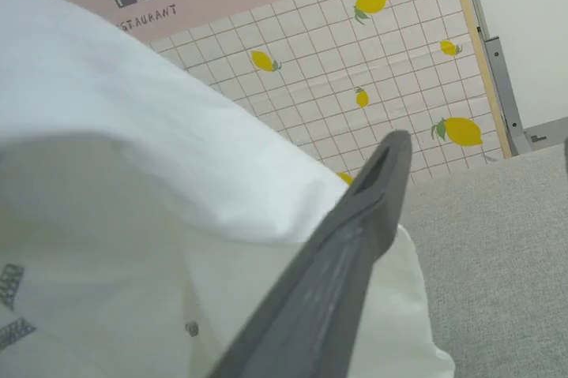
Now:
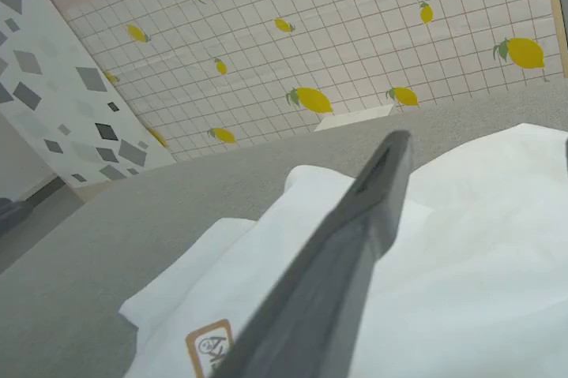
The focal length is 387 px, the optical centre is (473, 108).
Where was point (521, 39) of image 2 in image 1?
[458, 118]
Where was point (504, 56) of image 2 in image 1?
[442, 135]
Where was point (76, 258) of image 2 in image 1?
out of view
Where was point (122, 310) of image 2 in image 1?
out of view
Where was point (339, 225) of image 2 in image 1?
on the gripper
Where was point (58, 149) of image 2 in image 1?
out of view
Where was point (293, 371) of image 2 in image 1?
on the gripper
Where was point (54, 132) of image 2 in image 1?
out of view
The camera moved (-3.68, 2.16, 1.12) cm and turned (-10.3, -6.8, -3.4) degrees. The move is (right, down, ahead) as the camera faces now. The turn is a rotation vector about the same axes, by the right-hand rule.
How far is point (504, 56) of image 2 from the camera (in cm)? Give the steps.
Same point in image 1: (442, 135)
Lens distortion: small
With the camera's turn undone = (442, 135) rotated by (10.3, 6.8, 3.4) degrees = (489, 65)
Parallax in x = 489 - 504 = -15 px
Pixels from centre = 489 - 473 = 16 px
Depth = (focal length * move right - pixels from centre * move ahead) / parallax = (387 * (-3.68) - 16 * 1.12) / (-15) = (-1424.16 - 17.92) / (-15) = -1442.08 / (-15) = 96.1 cm
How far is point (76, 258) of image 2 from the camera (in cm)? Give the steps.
Same point in image 1: out of view, so can't triangulate
Depth by eye: about 39.0 cm
